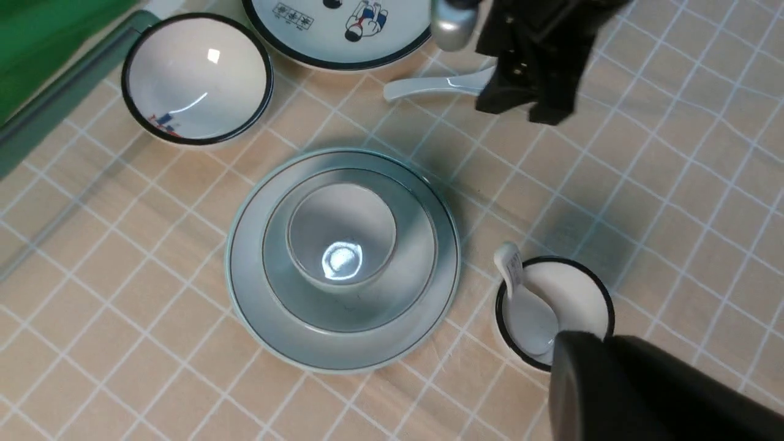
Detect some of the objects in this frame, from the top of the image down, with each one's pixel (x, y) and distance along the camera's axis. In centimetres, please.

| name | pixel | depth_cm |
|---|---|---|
| white bowl black rim | [288, 51] | 47.4 |
| white spoon | [472, 84] | 49.4 |
| white cup | [578, 300] | 38.5 |
| grey plate | [378, 302] | 42.0 |
| white spoon | [533, 323] | 40.5 |
| grey plate | [300, 345] | 40.8 |

